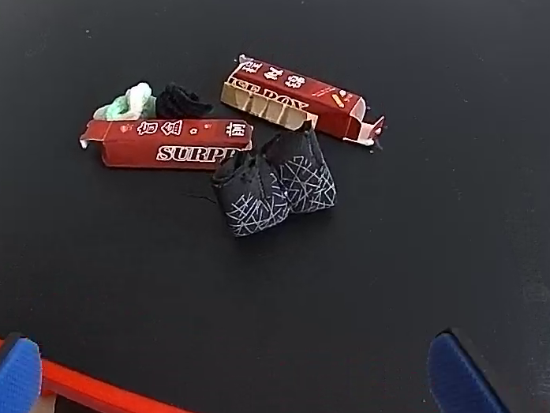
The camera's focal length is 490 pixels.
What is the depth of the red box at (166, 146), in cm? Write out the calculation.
Physical span ≈ 2.6 cm
Edges: (166, 120), (166, 168)
Span in pixels = 168 − 120 = 48 px
Distance = focal length × physical span / span in pixels = 490 × 2.6 / 48 = 26.5 cm
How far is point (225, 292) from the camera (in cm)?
21.4
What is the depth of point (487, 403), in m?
0.079
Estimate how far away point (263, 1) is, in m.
0.340
